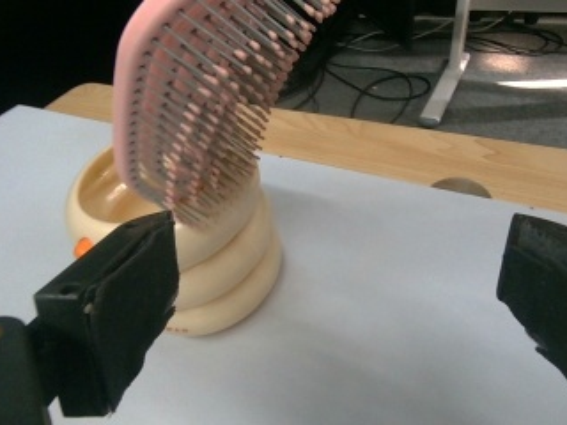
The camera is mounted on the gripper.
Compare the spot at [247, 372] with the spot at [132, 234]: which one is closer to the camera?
The closer one is the spot at [132, 234].
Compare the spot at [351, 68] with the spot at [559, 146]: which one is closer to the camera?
The closer one is the spot at [559, 146].
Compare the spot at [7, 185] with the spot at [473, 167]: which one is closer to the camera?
The closer one is the spot at [473, 167].
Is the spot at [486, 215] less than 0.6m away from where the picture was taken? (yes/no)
yes
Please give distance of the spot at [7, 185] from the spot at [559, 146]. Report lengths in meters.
About 1.384m apart.
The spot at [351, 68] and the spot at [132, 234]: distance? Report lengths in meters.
approx 1.775m
